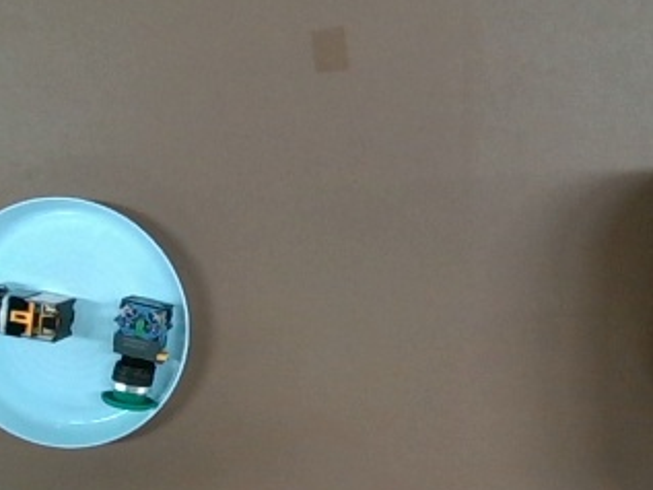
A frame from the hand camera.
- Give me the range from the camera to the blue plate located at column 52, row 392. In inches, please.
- 23.4 in
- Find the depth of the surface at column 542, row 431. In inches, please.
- 22.8 in
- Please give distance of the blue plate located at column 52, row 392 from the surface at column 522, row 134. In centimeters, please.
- 39.2 cm
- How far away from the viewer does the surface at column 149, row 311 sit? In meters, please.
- 0.564 m
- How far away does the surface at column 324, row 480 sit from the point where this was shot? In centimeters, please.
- 59.1 cm
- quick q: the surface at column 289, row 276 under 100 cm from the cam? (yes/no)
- yes
